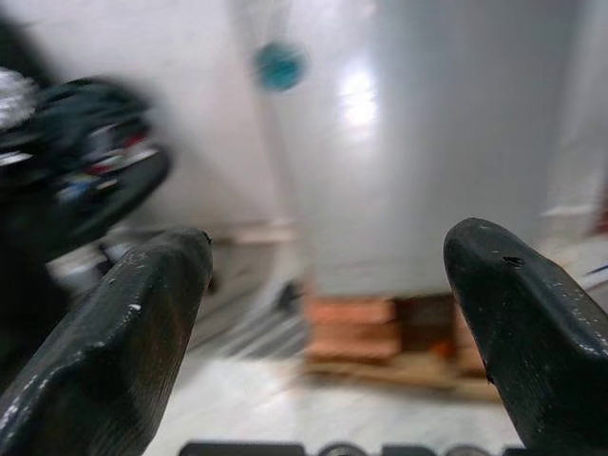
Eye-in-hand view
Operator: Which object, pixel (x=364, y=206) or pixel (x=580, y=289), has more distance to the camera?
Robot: pixel (x=364, y=206)
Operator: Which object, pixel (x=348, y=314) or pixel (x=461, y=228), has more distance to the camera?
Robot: pixel (x=348, y=314)
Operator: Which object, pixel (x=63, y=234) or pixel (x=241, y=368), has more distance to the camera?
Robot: pixel (x=241, y=368)
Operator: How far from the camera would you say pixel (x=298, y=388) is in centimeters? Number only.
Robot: 91.8
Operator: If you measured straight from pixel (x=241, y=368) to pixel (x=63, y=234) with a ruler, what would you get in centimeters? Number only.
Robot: 52.8
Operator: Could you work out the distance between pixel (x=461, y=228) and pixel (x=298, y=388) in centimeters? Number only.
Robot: 90.7
